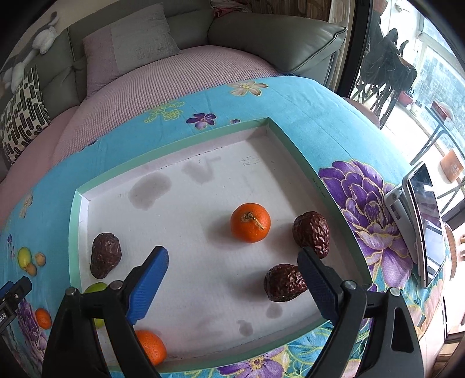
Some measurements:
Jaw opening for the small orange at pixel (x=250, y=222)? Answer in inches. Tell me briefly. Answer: roughly 1.4 inches
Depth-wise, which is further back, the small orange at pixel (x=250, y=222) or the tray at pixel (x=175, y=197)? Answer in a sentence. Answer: The tray is more distant.
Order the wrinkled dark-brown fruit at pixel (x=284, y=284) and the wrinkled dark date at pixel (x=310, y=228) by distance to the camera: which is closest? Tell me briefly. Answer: The wrinkled dark-brown fruit, it seems.
